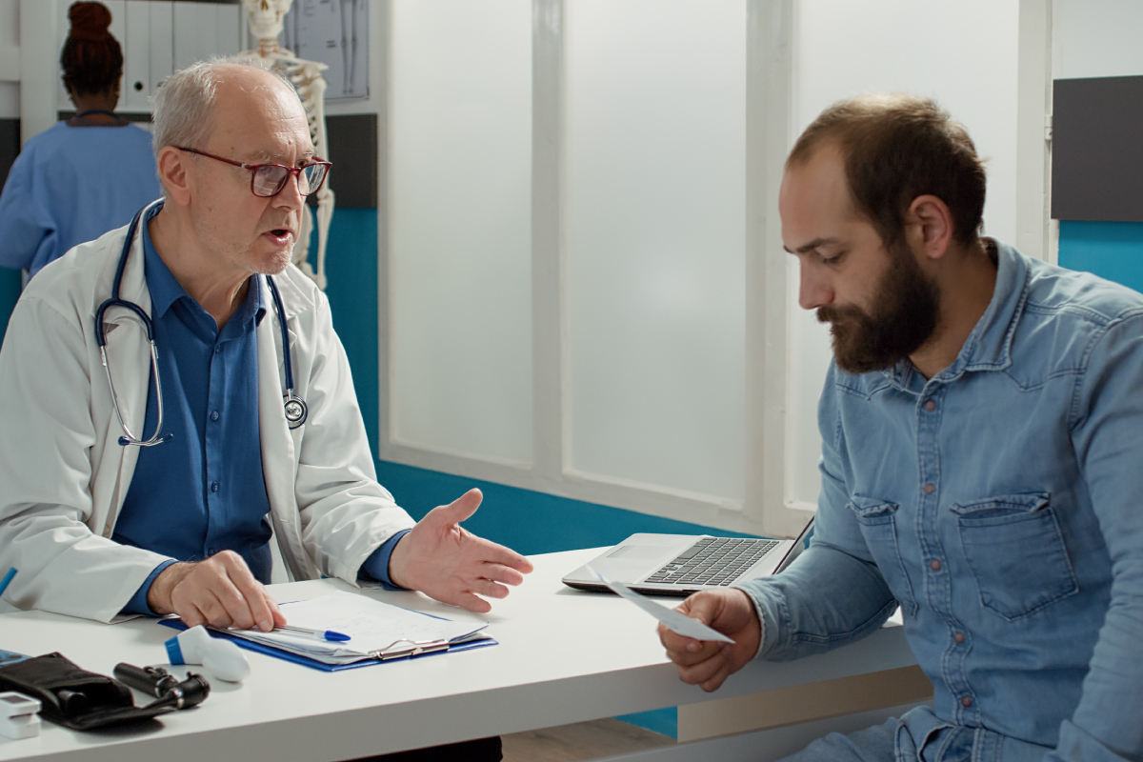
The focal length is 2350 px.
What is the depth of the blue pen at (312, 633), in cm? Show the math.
Edges: (275, 628), (350, 638)
Real size across the view ≈ 8.8 cm
Size in pixels = sqrt((350 - 275)^2 + (638 - 628)^2) = 76 px
Depth = focal length * real size / size in pixels = 2350 * 8.8 / 76 = 272.1 cm
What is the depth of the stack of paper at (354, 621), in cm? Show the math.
Edges: (223, 631), (485, 623)
Real size across the view ≈ 30.7 cm
Size in pixels = sqrt((485 - 223)^2 + (631 - 623)^2) = 262 px
Depth = focal length * real size / size in pixels = 2350 * 30.7 / 262 = 275.4 cm
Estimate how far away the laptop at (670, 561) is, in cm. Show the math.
Edges: (576, 569), (789, 561)
Real size across the view ≈ 27.5 cm
Size in pixels = sqrt((789 - 576)^2 + (569 - 561)^2) = 213 px
Depth = focal length * real size / size in pixels = 2350 * 27.5 / 213 = 303.4 cm
